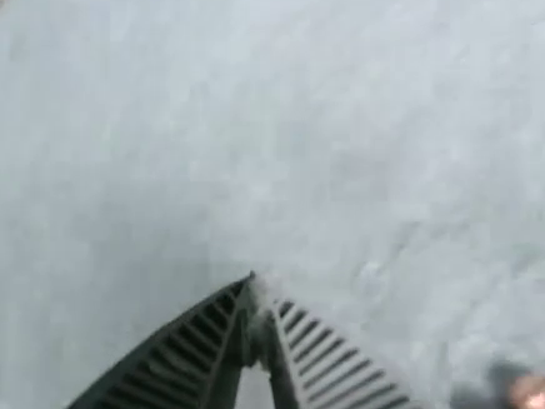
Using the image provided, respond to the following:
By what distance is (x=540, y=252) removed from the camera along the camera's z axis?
242 millimetres

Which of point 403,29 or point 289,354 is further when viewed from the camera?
point 403,29

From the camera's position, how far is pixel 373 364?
0.097m

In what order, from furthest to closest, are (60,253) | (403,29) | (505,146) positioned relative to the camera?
1. (403,29)
2. (60,253)
3. (505,146)

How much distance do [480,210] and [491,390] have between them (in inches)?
3.27

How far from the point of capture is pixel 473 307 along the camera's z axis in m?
0.236

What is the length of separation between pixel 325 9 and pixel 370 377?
1.052 ft

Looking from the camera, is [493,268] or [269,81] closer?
[493,268]

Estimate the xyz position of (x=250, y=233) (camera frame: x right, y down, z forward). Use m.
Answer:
(-0.011, 0.015, 0.285)

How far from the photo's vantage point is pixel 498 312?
9.14 inches

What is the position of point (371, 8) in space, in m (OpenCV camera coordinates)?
(0.064, -0.127, 0.362)

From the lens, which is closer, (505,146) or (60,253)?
(505,146)

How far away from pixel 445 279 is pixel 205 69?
0.208m

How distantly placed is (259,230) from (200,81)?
125mm

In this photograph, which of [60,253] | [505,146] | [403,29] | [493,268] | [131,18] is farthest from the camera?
[131,18]

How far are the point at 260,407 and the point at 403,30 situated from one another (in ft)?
0.772

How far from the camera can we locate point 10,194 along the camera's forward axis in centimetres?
34.2

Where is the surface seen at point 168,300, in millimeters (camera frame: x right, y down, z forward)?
(-50, 46, 274)

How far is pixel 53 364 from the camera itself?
26.9cm

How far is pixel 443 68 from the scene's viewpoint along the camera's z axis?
12.51 inches

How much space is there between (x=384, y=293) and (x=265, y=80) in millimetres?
161

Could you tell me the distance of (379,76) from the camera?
326 millimetres

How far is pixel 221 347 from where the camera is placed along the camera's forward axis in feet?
0.347
